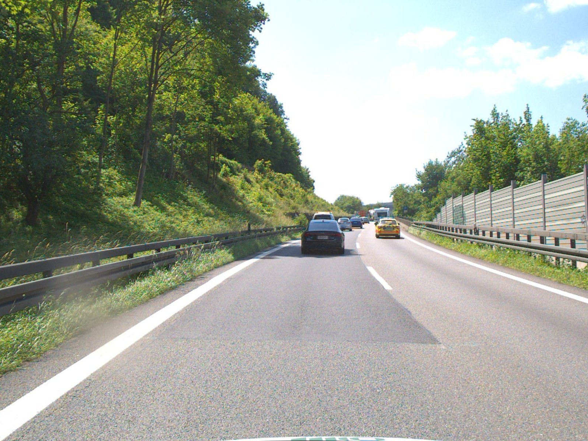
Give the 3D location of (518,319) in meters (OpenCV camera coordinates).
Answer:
(3.60, 1.52, 9.44)

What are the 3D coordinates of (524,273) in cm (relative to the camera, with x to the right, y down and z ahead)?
(707, 156, 1805)

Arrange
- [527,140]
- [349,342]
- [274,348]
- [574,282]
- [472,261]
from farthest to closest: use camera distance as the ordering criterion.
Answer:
[527,140]
[472,261]
[574,282]
[349,342]
[274,348]

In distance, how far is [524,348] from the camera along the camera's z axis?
725 centimetres

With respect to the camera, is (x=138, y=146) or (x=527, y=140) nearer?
(x=527, y=140)

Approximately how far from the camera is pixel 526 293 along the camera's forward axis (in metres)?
13.1

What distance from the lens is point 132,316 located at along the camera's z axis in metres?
9.18

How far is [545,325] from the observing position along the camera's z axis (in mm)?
8896

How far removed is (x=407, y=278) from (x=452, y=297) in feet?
12.6

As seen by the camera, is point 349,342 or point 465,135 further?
point 465,135

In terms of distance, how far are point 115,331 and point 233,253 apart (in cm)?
1394

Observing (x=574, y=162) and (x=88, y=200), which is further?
(x=88, y=200)

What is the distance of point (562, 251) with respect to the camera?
57.3 ft

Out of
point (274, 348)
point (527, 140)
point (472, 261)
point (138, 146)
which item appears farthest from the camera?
point (138, 146)

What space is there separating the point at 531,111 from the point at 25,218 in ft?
91.6

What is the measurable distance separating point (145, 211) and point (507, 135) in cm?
2137

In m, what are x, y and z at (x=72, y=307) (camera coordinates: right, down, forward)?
(-3.06, 1.14, 8.29)

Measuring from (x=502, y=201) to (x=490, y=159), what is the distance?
26.2ft

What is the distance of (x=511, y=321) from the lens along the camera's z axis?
9.12m

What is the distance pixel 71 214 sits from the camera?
27836 mm

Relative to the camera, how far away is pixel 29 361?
618cm

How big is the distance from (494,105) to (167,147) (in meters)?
23.0

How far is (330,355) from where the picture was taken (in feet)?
22.0
